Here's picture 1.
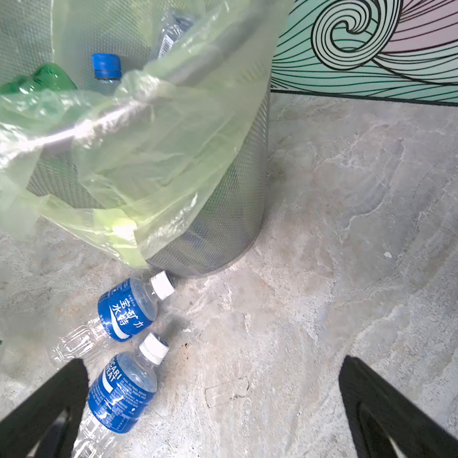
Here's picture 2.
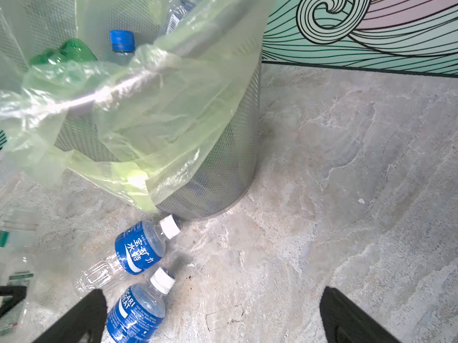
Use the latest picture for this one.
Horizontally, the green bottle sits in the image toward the left.
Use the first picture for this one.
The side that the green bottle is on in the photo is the left.
